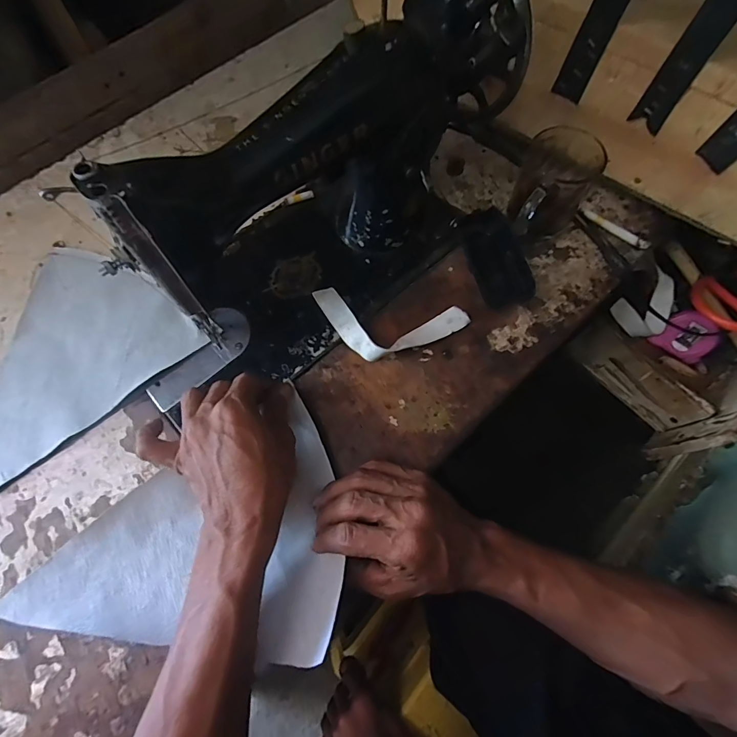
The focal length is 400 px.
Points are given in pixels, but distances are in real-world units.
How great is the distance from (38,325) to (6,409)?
9.1 cm

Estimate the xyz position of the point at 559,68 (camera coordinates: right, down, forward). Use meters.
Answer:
(0.188, -0.296, 0.396)

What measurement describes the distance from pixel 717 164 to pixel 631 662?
0.436 meters

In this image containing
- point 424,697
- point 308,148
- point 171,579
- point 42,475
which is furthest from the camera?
point 424,697

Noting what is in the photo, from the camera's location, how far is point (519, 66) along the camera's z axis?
327 mm

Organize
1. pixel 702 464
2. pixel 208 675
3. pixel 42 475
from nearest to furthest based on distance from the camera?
pixel 208 675
pixel 42 475
pixel 702 464

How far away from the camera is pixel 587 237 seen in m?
0.445

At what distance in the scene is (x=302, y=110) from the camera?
0.918 ft

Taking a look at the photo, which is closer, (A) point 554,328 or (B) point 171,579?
(B) point 171,579

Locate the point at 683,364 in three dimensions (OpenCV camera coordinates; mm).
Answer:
(376, -5, 481)

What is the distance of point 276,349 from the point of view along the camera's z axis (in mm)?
404

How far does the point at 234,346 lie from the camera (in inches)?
15.91

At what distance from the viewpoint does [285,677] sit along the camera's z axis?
0.893 metres

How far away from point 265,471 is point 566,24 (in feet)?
1.550

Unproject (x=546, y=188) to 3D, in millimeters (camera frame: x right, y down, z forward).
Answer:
(165, -167, 372)

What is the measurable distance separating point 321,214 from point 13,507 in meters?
0.411

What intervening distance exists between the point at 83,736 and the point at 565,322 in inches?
20.57

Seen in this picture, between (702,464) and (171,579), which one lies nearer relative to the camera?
(171,579)

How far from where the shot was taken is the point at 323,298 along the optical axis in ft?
1.387

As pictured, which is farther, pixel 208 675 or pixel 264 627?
pixel 264 627

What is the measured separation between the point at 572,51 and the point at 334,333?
0.350 m

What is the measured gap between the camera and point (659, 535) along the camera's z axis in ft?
2.202

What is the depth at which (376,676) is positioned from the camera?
598 millimetres
